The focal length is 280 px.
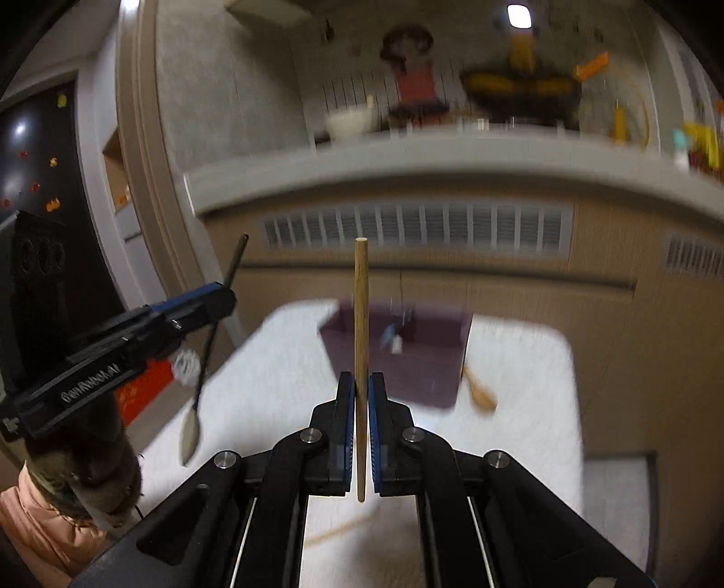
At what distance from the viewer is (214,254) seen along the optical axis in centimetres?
67.2

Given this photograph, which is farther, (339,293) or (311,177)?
(339,293)

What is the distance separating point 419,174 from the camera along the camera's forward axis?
15.07 inches

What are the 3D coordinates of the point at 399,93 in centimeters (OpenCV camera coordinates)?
(13.3, -73.6, 74.8)

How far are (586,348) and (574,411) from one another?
19.1cm

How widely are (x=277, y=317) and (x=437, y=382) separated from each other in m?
0.415

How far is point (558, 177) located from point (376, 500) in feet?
1.564

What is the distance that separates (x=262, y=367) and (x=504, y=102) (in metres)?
0.704

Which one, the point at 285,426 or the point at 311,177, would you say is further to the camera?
the point at 311,177

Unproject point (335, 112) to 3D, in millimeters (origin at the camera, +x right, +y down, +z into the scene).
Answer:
(-97, -738, 869)

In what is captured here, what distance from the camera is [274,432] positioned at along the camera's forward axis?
1.137 feet

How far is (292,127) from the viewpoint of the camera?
0.870 metres

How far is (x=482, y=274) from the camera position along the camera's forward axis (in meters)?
0.433

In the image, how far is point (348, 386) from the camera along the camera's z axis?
0.366ft

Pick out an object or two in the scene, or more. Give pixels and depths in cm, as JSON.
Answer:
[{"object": "slatted vent", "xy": [416, 225], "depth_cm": 42.8}, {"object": "pale bowl", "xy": [348, 121], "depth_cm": 43.6}]

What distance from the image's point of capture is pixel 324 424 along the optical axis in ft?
0.301

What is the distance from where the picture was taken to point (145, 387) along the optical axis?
1.167 metres

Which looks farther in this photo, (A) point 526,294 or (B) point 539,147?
(A) point 526,294
